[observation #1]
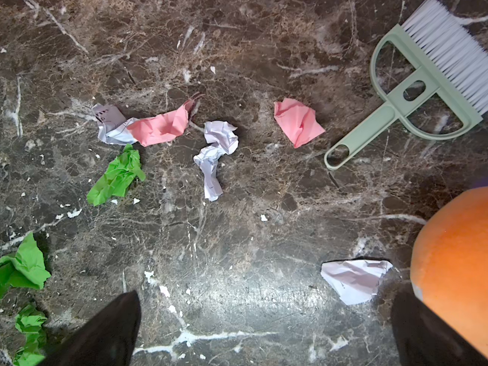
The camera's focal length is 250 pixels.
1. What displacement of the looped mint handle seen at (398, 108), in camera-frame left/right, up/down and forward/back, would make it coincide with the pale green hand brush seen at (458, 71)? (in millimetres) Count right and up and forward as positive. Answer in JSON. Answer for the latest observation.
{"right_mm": 49, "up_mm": 29, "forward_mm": -9}
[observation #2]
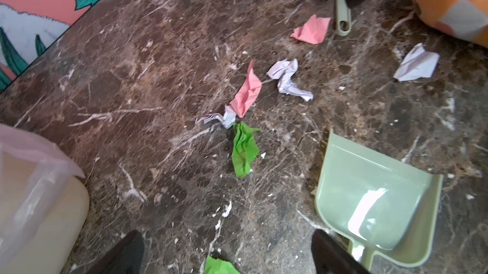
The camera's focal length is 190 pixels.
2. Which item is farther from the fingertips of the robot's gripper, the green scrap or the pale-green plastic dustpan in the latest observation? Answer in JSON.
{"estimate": "pale-green plastic dustpan"}
